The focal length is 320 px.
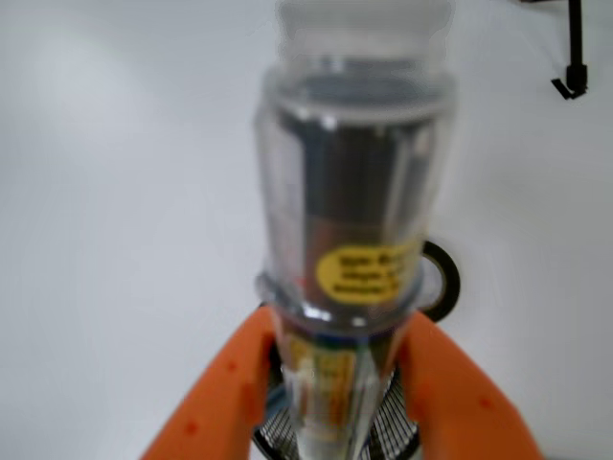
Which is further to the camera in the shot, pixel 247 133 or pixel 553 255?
pixel 247 133

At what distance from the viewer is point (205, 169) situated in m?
0.289

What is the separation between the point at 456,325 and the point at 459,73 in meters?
0.219

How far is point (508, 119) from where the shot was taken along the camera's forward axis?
28.0 centimetres

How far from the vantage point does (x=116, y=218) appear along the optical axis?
0.286 metres

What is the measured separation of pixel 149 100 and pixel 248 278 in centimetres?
19.7

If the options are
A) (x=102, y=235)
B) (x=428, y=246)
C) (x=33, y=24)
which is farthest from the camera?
(x=33, y=24)

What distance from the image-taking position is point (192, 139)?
0.297 m

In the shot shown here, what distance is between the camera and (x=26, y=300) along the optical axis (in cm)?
28.2

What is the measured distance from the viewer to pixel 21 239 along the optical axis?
294mm

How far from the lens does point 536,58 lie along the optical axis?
291 millimetres

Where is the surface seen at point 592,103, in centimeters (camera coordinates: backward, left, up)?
(-27.7, -23.6, 11.3)

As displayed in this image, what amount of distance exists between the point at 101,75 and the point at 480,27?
366mm

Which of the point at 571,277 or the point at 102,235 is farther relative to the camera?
the point at 102,235

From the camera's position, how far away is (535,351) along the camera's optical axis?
0.773 feet

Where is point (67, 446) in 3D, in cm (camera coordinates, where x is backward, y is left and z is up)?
(-24.9, 19.4, -16.3)

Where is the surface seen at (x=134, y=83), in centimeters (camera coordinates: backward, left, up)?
(-31.5, 17.6, 14.6)

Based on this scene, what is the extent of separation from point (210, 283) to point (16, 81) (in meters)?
0.302

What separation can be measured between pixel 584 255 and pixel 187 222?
31.8cm

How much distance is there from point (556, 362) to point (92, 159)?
0.415 m

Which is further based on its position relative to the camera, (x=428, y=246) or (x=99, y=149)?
(x=99, y=149)

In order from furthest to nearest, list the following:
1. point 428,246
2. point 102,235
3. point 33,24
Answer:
1. point 33,24
2. point 102,235
3. point 428,246

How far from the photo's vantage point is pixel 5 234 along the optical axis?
0.298 meters
